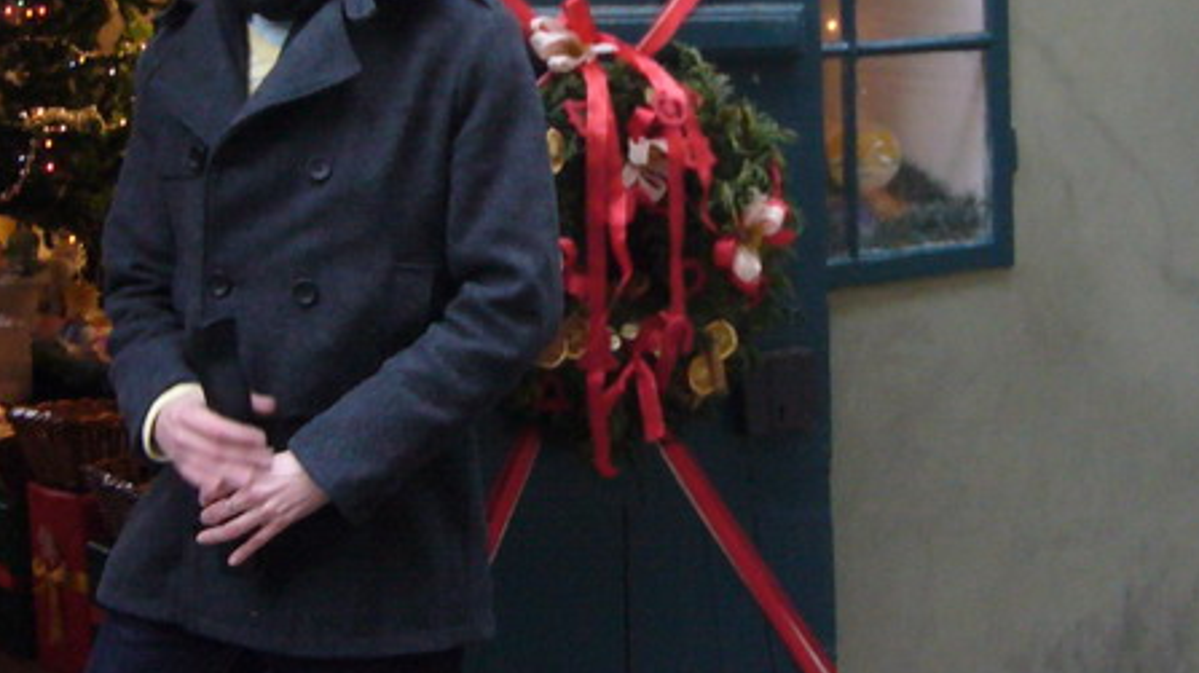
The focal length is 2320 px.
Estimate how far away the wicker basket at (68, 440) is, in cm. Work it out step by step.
Edges: (15, 444), (129, 444)
Physical span ~ 31.7 cm
Span in pixels = 129 - 15 = 114 px
Depth = focal length * physical span / span in pixels = 2320 * 31.7 / 114 = 645.1 cm
